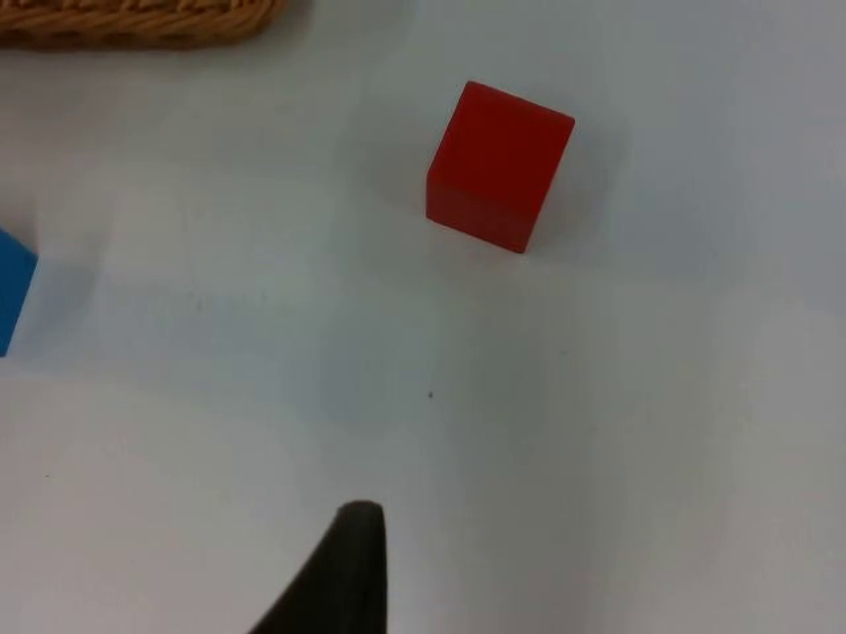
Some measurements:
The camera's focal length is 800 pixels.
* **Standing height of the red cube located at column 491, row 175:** 48 millimeters.
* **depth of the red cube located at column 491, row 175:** 327 millimeters.
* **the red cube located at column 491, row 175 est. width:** 47 millimeters.
